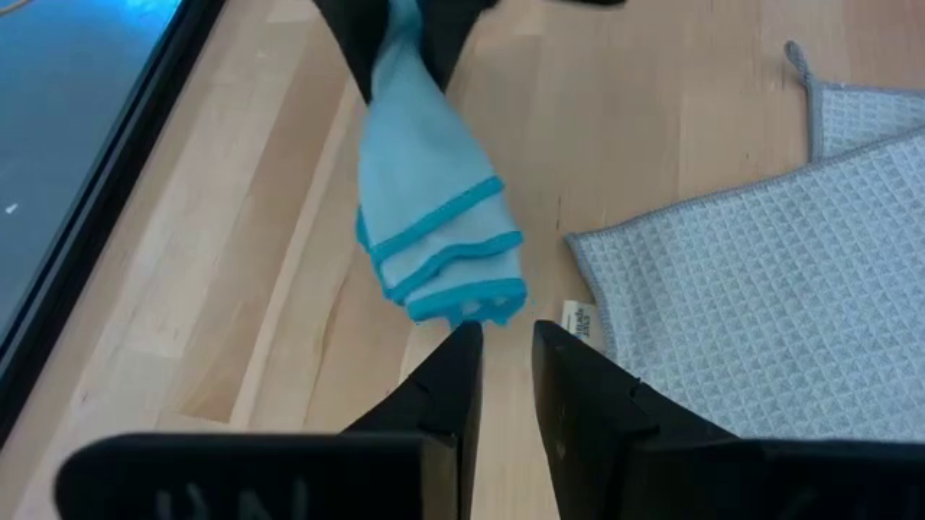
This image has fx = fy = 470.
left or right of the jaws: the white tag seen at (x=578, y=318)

Right!

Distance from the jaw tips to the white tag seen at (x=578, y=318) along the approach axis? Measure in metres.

Something like 0.125 m.

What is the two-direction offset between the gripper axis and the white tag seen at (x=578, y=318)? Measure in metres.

Shift 0.048 m to the right and 0.055 m down.

